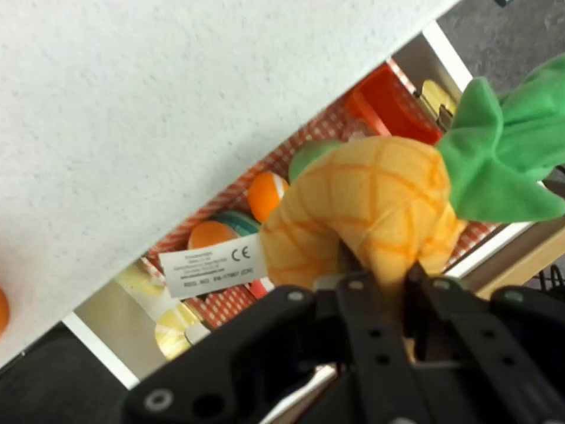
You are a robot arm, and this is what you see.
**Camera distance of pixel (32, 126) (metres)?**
Approx. 0.274 m.

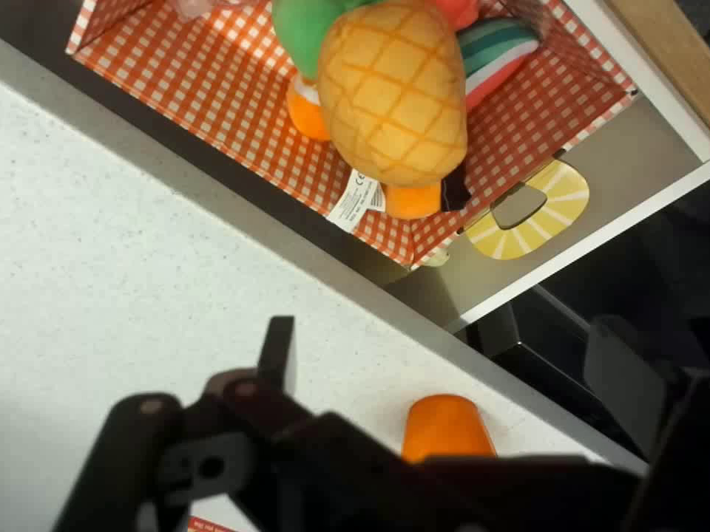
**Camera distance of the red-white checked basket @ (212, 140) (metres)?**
Approx. 0.321 m.

